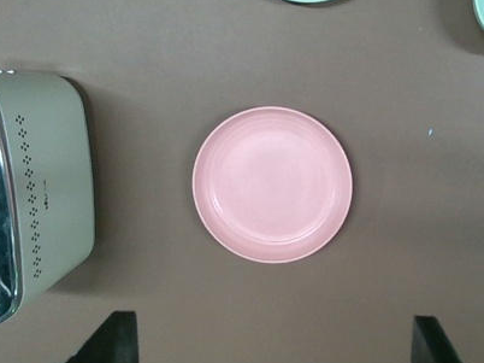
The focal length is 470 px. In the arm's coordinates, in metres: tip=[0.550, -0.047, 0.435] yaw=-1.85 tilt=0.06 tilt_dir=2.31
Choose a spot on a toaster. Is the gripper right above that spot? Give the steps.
Toaster: pixel (5, 202)
Spot straight below the gripper: (307, 166)
Gap right in the image: about -0.283 m
Gap up in the image: about -0.006 m
Image right, in the arm's axes = (cos(yaw), sin(yaw)) = (cos(-1.85), sin(-1.85)) = (-0.276, -0.961)
Image up, in the arm's axes = (-sin(yaw), cos(yaw)) = (0.961, -0.276)
Move = gap right * image right + gap up * image up = -0.283 * (-0.276, -0.961) + (-0.006) * (0.961, -0.276) = (0.072, 0.274) m
Target = tip + move = (0.550, -0.047) + (0.072, 0.274) = (0.622, 0.227) m
Length of the move = sqrt(0.072^2 + 0.274^2) = 0.283 m
Lined up (within 0.02 m)? 0.283 >= 0.02, so no
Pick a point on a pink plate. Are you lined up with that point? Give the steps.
Pink plate: pixel (272, 174)
Spot straight below the gripper: (307, 166)
Gap right in the image: about -0.044 m
Gap up in the image: about -0.010 m
Image right, in the arm's axes = (cos(yaw), sin(yaw)) = (cos(-1.85), sin(-1.85)) = (-0.276, -0.961)
Image up, in the arm's axes = (-sin(yaw), cos(yaw)) = (0.961, -0.276)
Move = gap right * image right + gap up * image up = -0.044 * (-0.276, -0.961) + (-0.010) * (0.961, -0.276) = (0.003, 0.045) m
Target = tip + move = (0.550, -0.047) + (0.003, 0.045) = (0.553, -0.002) m
Length of the move = sqrt(0.003^2 + 0.045^2) = 0.045 m
Lined up (within 0.02 m)? 0.045 >= 0.02, so no
